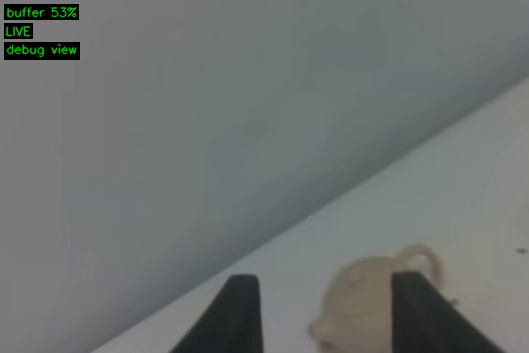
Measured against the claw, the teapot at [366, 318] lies right.
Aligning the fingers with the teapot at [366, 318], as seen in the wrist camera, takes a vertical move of 189 millimeters down.
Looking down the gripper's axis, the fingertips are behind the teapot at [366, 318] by 187 millimeters.
